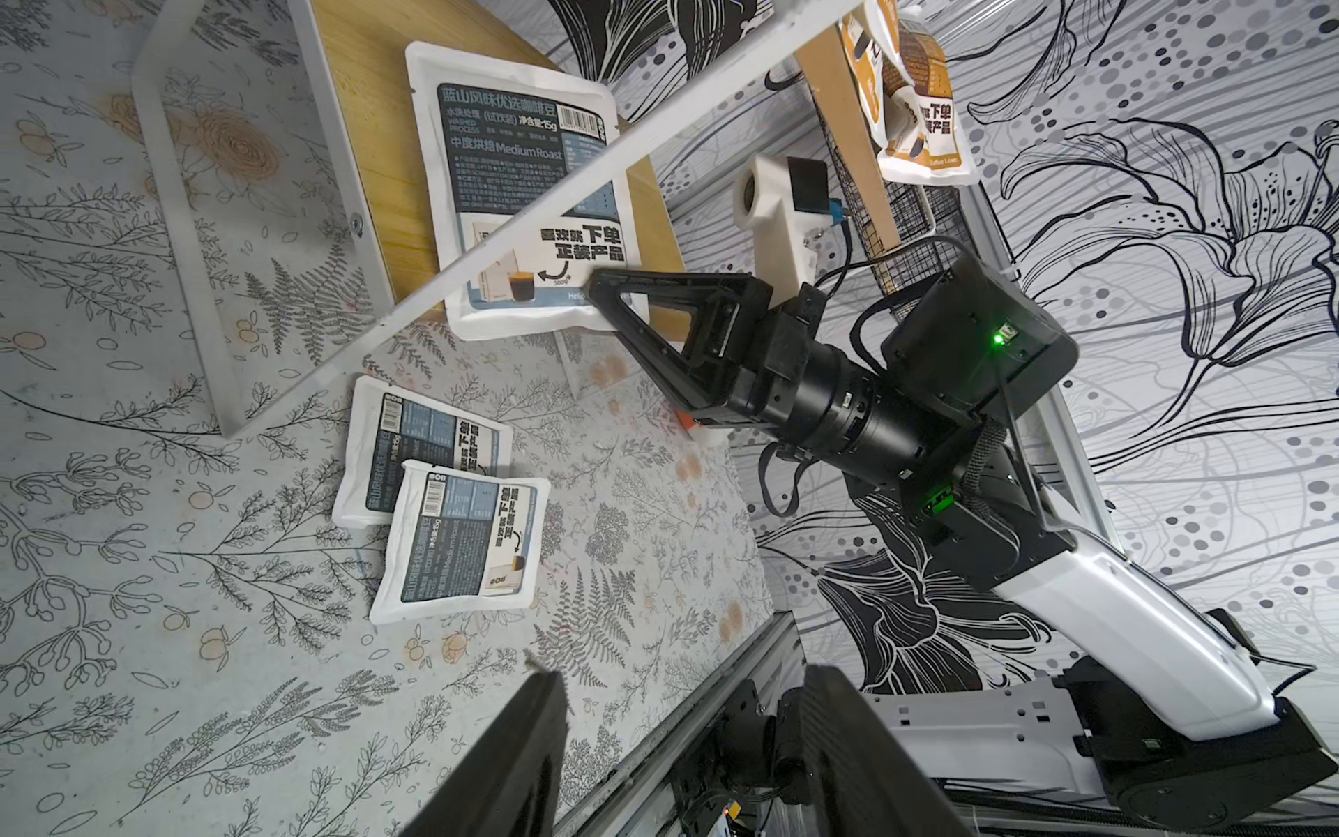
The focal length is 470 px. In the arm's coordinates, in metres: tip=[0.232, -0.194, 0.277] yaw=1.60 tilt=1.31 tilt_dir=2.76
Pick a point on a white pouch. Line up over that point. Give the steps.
White pouch: pixel (402, 425)
Going straight down, the gripper lands at: (199, 742)
Error right in the image ≈ 0.028 m
Error up in the image ≈ 0.177 m
Image right, in the arm's axes = (cos(yaw), sin(yaw)) = (cos(1.60), sin(1.60)) = (-0.029, 1.000)
Image up, in the arm's axes = (-sin(yaw), cos(yaw)) = (-1.000, -0.029)
Move = error right × image right + error up × image up = 0.028 × (-0.029, 1.000) + 0.177 × (-1.000, -0.029) = (-0.178, 0.023) m
Goal = tip + move = (0.232, -0.194) + (-0.178, 0.023) = (0.054, -0.171) m
Length of the move = √((-0.178)² + 0.023²) = 0.179 m
Lined up already (within 0.02 m)? 0.179 ≥ 0.02, so no
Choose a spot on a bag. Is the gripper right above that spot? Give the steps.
Bag: pixel (467, 524)
Going straight down, the gripper lands at: (199, 742)
Error right in the image ≈ 0.088 m
Error up in the image ≈ 0.125 m
Image right, in the arm's axes = (cos(yaw), sin(yaw)) = (cos(1.60), sin(1.60)) = (-0.029, 1.000)
Image up, in the arm's axes = (-sin(yaw), cos(yaw)) = (-1.000, -0.029)
Move = error right × image right + error up × image up = 0.088 × (-0.029, 1.000) + 0.125 × (-1.000, -0.029) = (-0.128, 0.084) m
Goal = tip + move = (0.232, -0.194) + (-0.128, 0.084) = (0.104, -0.110) m
Length of the move = √((-0.128)² + 0.084²) = 0.153 m
Lined up (within 0.02 m)? 0.153 ≥ 0.02, so no
